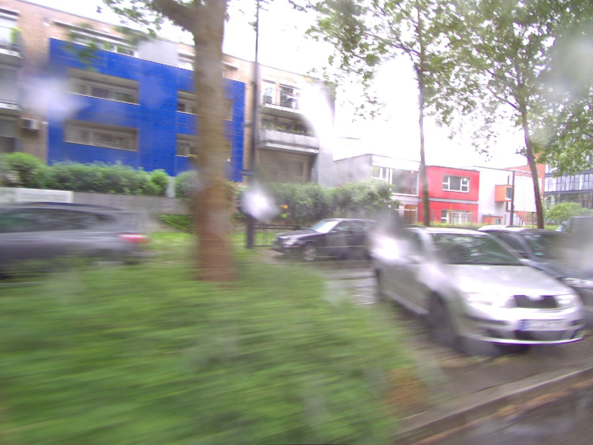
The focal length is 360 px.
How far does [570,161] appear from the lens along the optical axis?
29.9 meters

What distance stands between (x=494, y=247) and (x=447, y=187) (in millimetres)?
36412

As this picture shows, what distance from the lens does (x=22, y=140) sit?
21.9m

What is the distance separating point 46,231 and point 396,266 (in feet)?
19.8

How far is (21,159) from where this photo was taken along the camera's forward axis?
18.4m

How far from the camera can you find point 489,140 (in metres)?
19.9

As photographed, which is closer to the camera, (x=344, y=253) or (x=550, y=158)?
(x=344, y=253)

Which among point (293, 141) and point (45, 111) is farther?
point (293, 141)

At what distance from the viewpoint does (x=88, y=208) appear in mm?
6934

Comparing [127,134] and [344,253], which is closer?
[344,253]

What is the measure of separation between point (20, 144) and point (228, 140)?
1850 cm

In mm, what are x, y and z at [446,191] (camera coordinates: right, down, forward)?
(16007, -3167, 38115)

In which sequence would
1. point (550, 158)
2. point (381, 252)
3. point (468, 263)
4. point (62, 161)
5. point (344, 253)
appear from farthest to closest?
point (550, 158)
point (62, 161)
point (344, 253)
point (381, 252)
point (468, 263)

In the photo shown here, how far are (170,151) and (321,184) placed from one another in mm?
10368

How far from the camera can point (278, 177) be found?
91.6ft

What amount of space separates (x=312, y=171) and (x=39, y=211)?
24211 millimetres

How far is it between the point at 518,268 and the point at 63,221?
714 cm

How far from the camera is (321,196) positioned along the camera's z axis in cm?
2597

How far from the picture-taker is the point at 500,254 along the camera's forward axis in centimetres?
423

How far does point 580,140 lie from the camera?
95.7ft

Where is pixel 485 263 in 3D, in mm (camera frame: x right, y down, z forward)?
(2181, 456, 4112)

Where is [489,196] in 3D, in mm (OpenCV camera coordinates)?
(22504, -2909, 41495)

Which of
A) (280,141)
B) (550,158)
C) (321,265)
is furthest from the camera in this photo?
(550,158)
